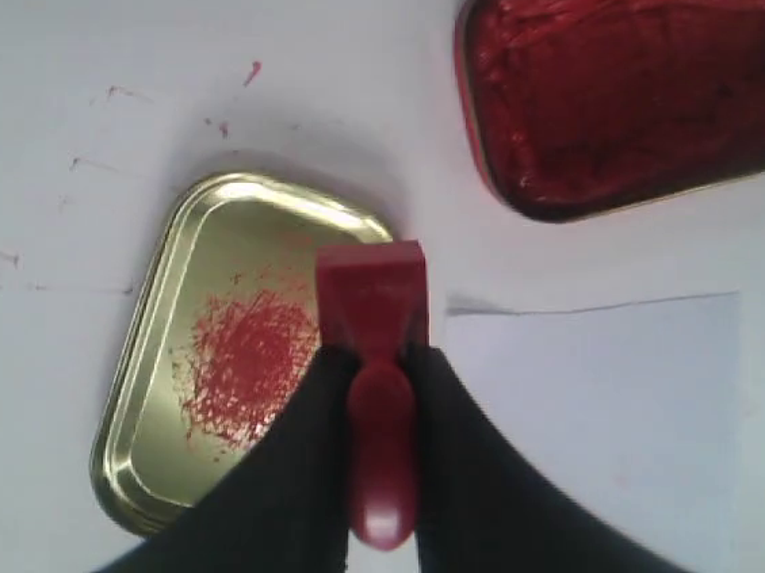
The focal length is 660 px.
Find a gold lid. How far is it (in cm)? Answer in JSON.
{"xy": [160, 344], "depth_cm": 23.6}
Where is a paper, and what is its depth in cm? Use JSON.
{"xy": [601, 411], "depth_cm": 24.7}
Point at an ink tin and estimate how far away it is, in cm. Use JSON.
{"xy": [470, 99], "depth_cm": 21.4}
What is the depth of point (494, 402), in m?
0.245
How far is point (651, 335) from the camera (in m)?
0.242
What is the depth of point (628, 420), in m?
0.248
